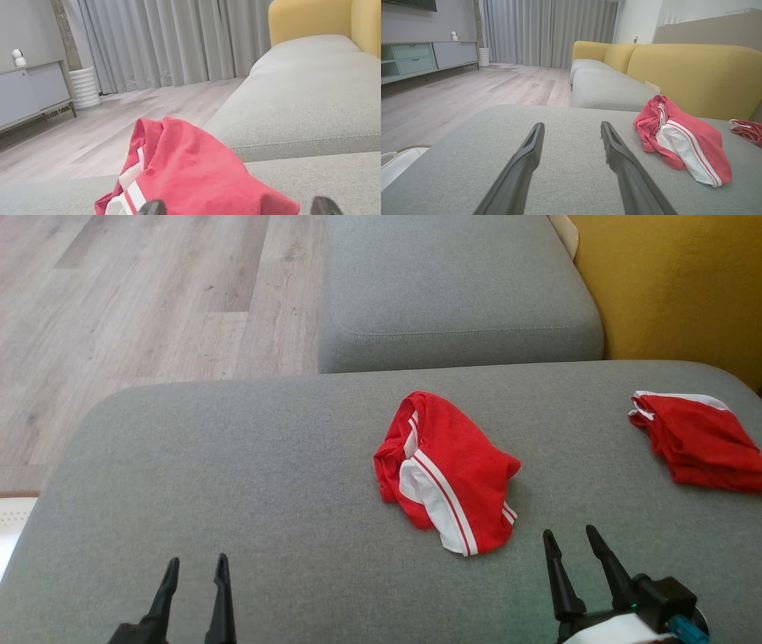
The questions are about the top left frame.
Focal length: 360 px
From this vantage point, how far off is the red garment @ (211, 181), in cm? about 27.2 cm
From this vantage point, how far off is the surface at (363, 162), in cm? about 42.1 cm
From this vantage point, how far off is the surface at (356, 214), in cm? about 29.8 cm
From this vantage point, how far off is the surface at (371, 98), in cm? about 76.8 cm
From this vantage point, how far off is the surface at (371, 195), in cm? about 32.7 cm
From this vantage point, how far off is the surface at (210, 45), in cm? about 406.1 cm
